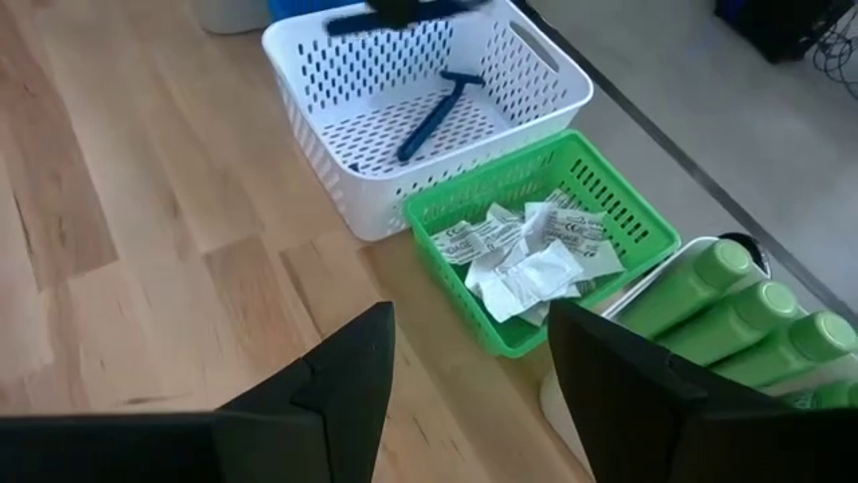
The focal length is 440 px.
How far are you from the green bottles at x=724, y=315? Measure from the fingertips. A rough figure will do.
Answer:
19 cm
